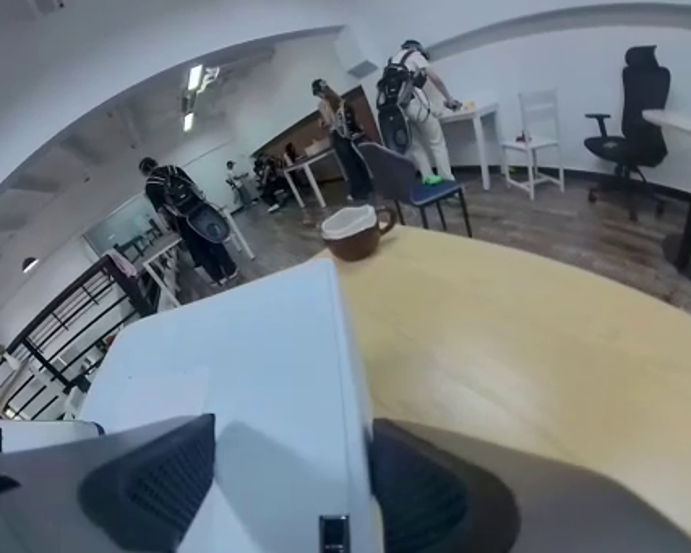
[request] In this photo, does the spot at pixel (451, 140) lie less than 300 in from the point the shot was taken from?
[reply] yes
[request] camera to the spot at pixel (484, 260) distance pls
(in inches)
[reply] 13.2 in
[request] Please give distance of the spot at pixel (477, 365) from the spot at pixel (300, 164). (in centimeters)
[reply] 381.1 cm
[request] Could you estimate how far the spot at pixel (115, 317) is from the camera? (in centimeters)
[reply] 264.6 cm
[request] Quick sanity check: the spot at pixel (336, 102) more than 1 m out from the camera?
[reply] yes
